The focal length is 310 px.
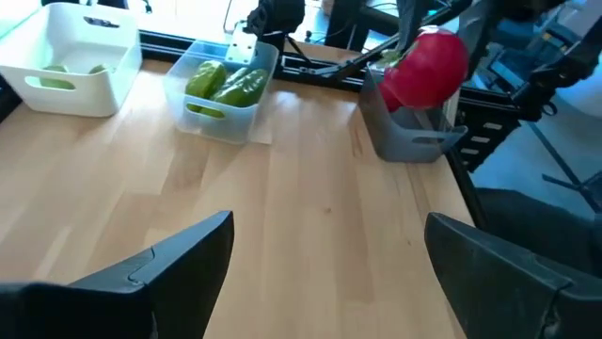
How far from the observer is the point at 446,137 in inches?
19.58

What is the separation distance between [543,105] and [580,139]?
2.099 metres

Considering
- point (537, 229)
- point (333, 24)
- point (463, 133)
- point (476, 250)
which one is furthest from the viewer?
point (333, 24)

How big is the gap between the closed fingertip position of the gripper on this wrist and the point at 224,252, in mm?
38

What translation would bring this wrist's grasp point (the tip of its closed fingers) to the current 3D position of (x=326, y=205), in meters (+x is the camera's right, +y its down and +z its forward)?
(0.024, 0.029, 0.336)

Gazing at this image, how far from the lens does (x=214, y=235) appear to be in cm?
9.0

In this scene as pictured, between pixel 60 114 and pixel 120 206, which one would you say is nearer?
pixel 120 206

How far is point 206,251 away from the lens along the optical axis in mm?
85

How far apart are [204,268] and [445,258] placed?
7.5 centimetres

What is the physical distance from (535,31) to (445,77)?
246.6 cm

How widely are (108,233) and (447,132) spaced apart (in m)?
0.505

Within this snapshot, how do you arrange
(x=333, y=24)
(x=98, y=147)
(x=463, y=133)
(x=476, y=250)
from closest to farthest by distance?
1. (x=476, y=250)
2. (x=98, y=147)
3. (x=463, y=133)
4. (x=333, y=24)

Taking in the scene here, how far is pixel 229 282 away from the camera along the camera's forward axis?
0.350 meters

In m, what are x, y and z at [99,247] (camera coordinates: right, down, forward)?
(-0.234, 0.085, 0.346)

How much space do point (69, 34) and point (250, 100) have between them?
0.358m

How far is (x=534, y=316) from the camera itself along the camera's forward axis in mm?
64

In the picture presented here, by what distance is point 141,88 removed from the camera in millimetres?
526

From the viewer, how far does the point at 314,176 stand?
0.477m

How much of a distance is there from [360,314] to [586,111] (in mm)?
3119

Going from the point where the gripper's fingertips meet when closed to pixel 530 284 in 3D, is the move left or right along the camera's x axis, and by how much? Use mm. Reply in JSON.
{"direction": "right", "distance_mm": 38}

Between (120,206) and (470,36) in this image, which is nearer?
(470,36)

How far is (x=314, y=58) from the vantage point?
686 millimetres

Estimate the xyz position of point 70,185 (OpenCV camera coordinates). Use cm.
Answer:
(-29.8, 1.7, 38.5)

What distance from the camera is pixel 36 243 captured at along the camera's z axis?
1.097 feet

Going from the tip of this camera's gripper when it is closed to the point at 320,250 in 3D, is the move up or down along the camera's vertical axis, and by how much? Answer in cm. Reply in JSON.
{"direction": "down", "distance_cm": 8.3}

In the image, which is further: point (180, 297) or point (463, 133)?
point (463, 133)

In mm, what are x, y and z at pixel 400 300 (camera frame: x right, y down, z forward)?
(120, 159, 376)
